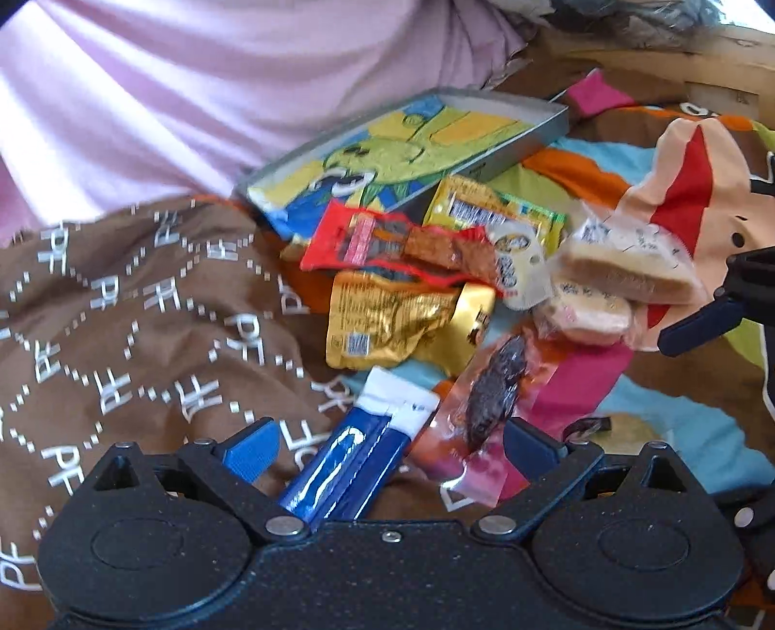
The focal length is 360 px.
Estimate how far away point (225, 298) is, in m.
0.226
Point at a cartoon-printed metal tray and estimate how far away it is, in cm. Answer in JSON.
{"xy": [388, 158], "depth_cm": 41.0}
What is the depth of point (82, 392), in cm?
17.0
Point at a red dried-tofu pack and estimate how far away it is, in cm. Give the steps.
Location: (351, 237)
Edge pixels: (314, 234), (495, 256)
Size in pixels = √((495 − 314)² + (256 − 234)²) = 182 px
Physical size ≈ 12.9 cm
Depth = focal length × physical size ÷ size in pixels = 360 × 12.9 ÷ 182 = 25.5 cm
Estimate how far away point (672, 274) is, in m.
0.199
